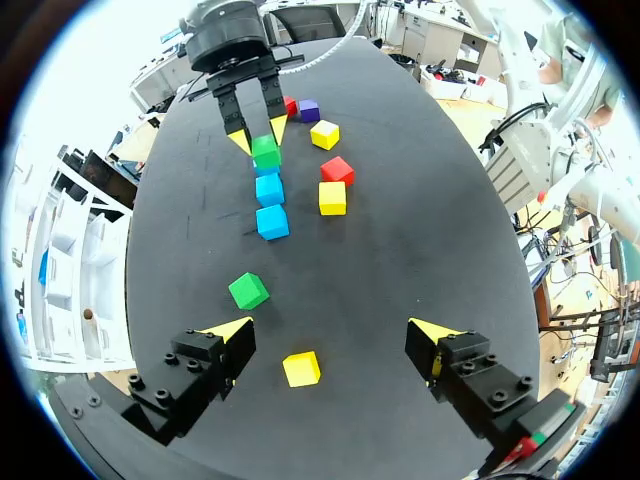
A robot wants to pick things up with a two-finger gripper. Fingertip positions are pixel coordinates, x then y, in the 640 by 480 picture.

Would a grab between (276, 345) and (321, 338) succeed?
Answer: No

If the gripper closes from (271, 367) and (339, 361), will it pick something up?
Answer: Yes

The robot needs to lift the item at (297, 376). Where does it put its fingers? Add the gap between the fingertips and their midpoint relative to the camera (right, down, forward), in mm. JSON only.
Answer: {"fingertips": [[282, 369], [327, 362]], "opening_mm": 52, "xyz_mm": [-28, 134, 204]}

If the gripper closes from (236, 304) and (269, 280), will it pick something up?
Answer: Yes

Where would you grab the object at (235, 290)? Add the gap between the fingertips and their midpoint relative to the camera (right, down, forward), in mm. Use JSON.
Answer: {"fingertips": [[240, 269], [266, 316]], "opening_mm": 66, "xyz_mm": [-90, 56, 232]}

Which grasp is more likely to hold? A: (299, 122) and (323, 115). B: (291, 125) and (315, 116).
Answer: A

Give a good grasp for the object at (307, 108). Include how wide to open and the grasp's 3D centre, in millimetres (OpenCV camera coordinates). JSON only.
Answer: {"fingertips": [[295, 117], [324, 112]], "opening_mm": 51, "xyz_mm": [-34, -226, 314]}

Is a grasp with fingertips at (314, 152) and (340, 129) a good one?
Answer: Yes

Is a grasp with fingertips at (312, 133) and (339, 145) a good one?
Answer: Yes

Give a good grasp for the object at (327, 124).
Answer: [[299, 145], [350, 134]]

